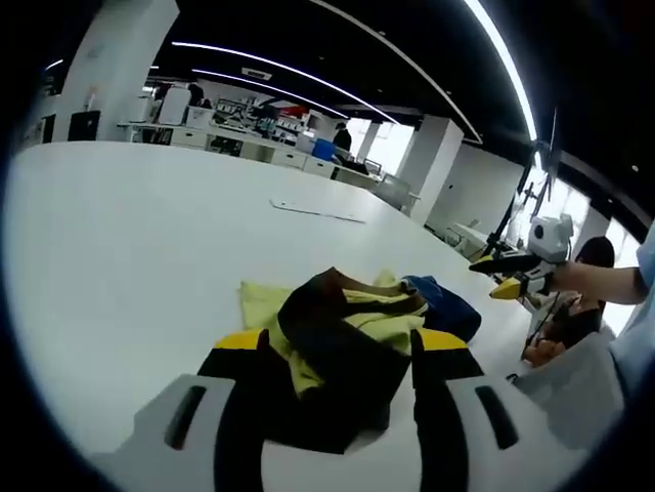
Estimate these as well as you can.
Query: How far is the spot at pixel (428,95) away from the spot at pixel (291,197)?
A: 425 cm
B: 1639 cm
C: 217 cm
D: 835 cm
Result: A
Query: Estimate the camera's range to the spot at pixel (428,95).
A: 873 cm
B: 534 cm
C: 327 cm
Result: C
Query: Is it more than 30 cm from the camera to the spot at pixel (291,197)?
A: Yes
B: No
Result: A
